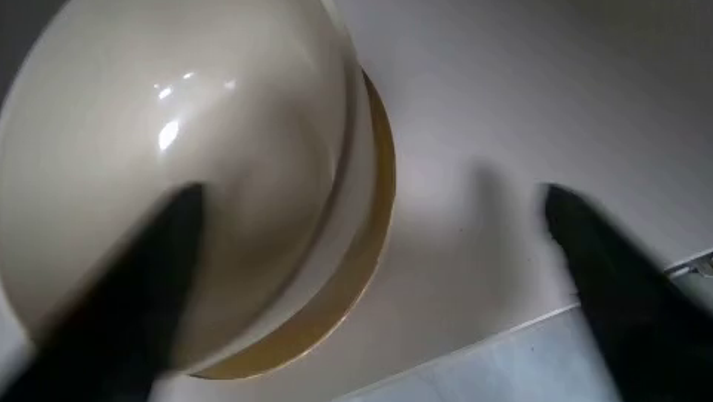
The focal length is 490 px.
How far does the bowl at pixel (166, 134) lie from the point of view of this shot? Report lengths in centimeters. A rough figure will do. 18
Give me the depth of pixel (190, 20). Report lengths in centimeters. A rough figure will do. 17
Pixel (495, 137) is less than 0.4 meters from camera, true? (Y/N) Y
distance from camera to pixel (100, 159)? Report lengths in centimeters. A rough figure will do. 17
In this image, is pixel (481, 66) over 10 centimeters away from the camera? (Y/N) Y
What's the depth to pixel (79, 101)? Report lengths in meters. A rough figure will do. 0.17
